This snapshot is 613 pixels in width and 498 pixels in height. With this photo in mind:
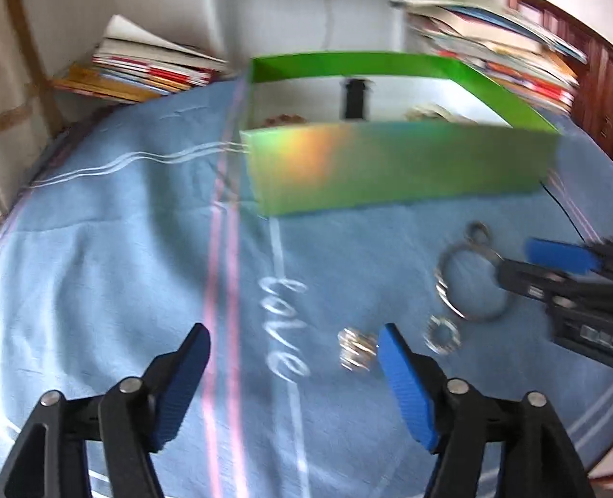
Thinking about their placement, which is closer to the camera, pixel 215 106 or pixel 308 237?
pixel 308 237

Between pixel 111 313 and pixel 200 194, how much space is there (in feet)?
0.419

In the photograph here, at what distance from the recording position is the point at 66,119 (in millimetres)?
372

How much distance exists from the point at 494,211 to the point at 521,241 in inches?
1.45

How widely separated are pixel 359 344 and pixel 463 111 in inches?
13.91

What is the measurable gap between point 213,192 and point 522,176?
28.4 cm

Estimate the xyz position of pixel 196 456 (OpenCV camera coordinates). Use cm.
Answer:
(-5.5, 10.8, 11.8)

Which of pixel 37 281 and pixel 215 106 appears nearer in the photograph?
pixel 37 281

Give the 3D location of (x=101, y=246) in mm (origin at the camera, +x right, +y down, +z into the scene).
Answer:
(-179, -2, 215)

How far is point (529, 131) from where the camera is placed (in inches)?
6.95

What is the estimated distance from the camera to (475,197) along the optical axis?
232 mm

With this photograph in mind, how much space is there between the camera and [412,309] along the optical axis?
0.171 meters

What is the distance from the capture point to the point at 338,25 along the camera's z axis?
1.596ft

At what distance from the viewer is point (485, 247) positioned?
19.8cm

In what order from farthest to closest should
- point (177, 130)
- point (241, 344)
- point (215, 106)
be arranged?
1. point (215, 106)
2. point (177, 130)
3. point (241, 344)

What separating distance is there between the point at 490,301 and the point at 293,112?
0.292 meters

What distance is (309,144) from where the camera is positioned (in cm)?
17.5

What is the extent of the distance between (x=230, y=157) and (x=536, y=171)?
11.93 inches

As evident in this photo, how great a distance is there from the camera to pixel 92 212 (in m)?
0.246

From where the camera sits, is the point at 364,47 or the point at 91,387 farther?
the point at 364,47

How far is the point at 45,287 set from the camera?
0.187 metres

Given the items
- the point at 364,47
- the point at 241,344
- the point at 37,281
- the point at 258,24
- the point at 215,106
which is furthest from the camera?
the point at 364,47

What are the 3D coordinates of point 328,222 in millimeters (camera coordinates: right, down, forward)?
(16, -19, 219)
